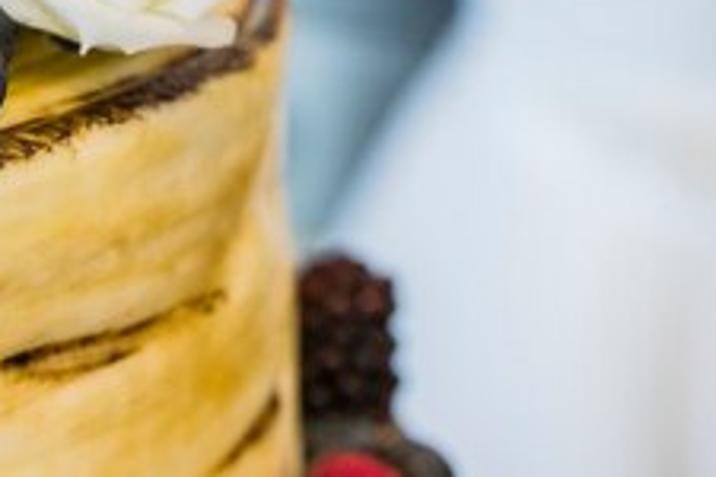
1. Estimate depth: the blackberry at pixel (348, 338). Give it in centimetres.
49.5 centimetres
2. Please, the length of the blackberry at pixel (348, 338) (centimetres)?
2.2 centimetres
